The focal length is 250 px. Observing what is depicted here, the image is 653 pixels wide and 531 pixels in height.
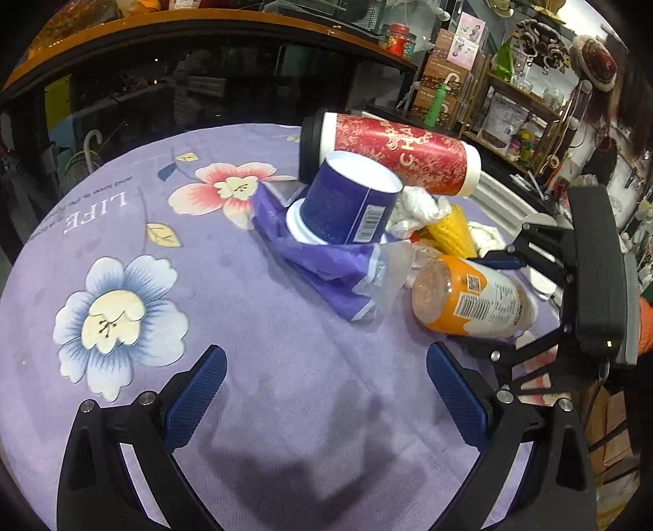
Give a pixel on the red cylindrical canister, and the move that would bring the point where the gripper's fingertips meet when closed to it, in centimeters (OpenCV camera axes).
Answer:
(391, 159), offset (5.8, -13.7, 7.2)

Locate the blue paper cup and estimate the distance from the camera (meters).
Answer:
(350, 200), 0.161 meters

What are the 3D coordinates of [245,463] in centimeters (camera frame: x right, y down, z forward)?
(-4.6, 10.6, 10.6)

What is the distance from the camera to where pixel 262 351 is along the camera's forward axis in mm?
156

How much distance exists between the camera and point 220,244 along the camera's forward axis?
0.21 metres

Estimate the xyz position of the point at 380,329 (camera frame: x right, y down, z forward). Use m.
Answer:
(0.041, 0.042, 0.186)

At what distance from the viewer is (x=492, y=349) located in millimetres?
161

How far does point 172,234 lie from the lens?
206 mm

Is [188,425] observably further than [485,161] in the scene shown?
No

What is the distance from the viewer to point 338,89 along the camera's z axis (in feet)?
3.59

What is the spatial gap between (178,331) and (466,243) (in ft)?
0.87

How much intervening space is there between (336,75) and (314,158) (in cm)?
129.4

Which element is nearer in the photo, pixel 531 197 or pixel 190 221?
pixel 190 221

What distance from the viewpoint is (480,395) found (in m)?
0.07

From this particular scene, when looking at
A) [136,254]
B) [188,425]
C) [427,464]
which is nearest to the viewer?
[188,425]

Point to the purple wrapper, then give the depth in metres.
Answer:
(326,269), 0.166 metres

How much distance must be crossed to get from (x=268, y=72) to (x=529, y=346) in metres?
1.87

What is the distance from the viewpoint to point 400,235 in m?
0.22

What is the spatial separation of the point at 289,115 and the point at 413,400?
1.58m

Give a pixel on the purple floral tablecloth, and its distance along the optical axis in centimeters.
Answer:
(285, 367), 15.2 centimeters

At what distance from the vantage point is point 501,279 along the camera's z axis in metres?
0.17
